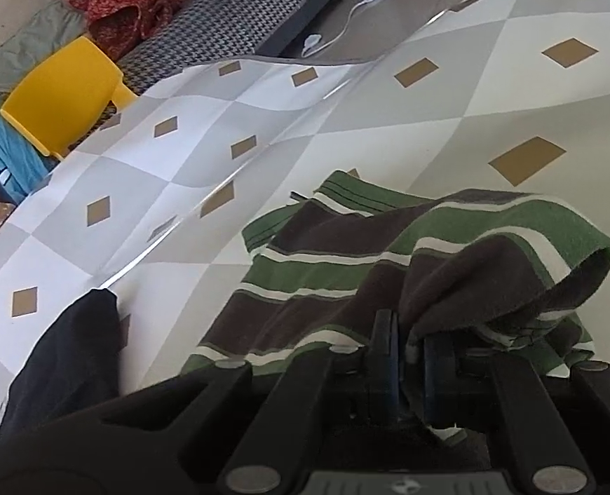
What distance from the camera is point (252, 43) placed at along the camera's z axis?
1.48 m

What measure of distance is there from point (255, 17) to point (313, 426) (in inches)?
63.46

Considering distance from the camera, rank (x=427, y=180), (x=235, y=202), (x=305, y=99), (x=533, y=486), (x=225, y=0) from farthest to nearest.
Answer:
(x=225, y=0)
(x=305, y=99)
(x=235, y=202)
(x=427, y=180)
(x=533, y=486)

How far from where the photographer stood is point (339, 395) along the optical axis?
0.09 meters

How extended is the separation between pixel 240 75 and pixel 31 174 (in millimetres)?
467

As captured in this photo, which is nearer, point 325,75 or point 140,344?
point 140,344

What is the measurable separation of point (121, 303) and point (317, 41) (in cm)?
138.6

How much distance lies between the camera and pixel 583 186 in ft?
0.90

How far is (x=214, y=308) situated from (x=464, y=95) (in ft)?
0.97

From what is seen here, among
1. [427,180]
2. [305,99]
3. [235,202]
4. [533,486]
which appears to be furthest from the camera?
[305,99]

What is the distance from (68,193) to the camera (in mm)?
822

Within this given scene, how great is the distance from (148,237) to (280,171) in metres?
0.27

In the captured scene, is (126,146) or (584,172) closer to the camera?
(584,172)

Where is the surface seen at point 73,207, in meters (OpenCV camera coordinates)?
(-0.386, -0.057, 0.803)

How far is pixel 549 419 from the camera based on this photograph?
0.219 feet

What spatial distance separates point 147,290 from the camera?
50.3cm

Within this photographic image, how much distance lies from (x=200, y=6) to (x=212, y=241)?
114.1 cm

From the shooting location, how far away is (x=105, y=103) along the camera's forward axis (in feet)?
3.50

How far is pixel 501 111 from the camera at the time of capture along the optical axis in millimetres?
413

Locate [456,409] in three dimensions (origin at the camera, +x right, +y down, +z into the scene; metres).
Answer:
(0.026, 0.030, 0.089)

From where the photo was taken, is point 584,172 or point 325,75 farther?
point 325,75

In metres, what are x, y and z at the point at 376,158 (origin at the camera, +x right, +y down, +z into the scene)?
(0.063, -0.079, 0.460)

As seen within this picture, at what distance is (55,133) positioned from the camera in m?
0.96
